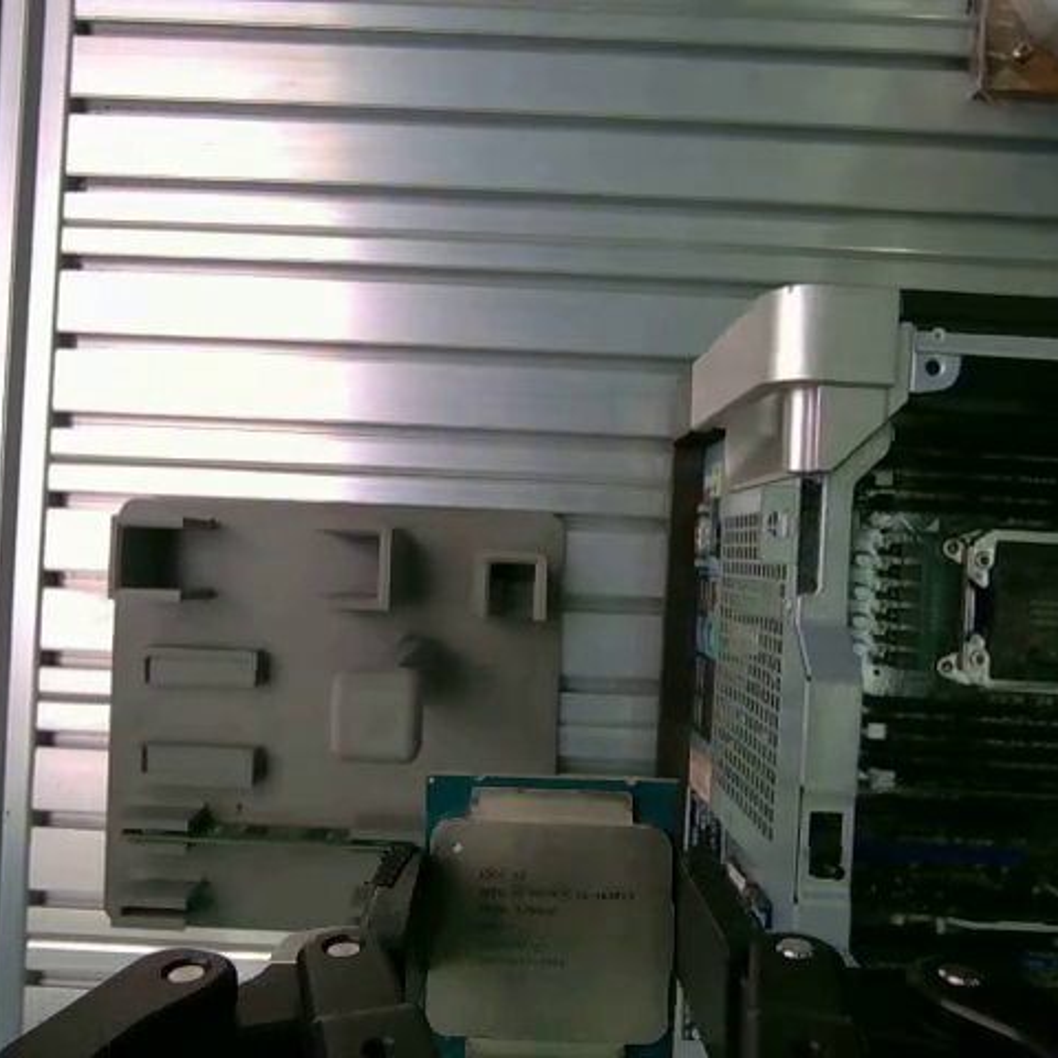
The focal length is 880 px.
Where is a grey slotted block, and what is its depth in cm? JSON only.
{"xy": [336, 708], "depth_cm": 28.5}
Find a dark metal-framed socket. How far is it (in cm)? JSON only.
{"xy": [1054, 609], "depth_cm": 40.6}
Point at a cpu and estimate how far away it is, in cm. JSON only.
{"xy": [545, 922], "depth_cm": 15.1}
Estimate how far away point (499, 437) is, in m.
0.430
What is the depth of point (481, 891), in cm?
15.2
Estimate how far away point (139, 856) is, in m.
0.420
